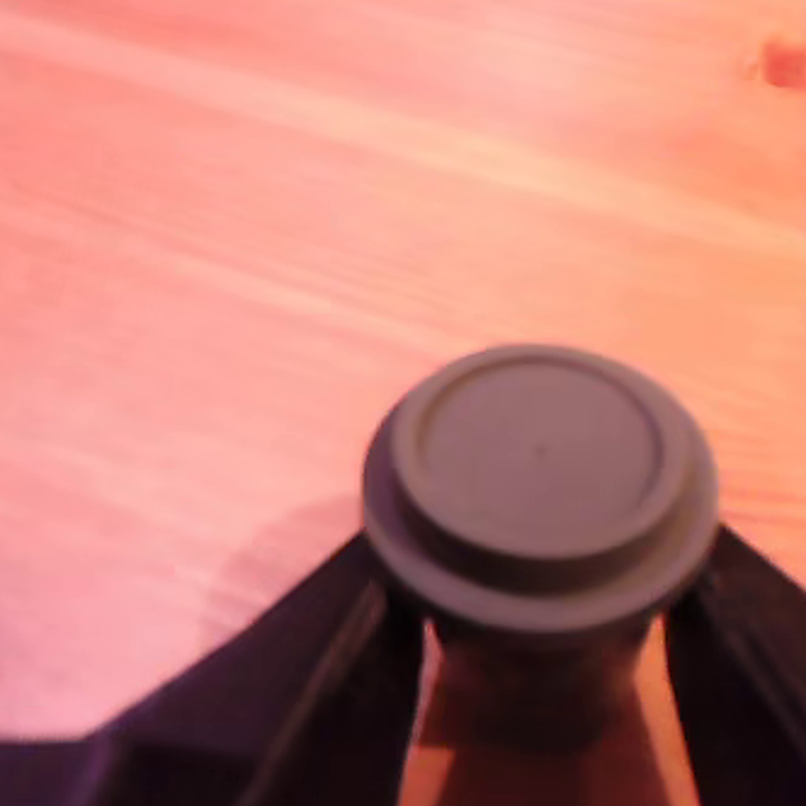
**How much jaw opening does the small round flat-rimmed coffee capsule near (542, 486) require? Reply in plain English.**
The true width of the small round flat-rimmed coffee capsule near (542, 486) is 0.036 m.

**How far away from the viewer does the small round flat-rimmed coffee capsule near (542, 486) sit? Reply in plain English.**
The picture puts the small round flat-rimmed coffee capsule near (542, 486) at a depth of 0.106 m.

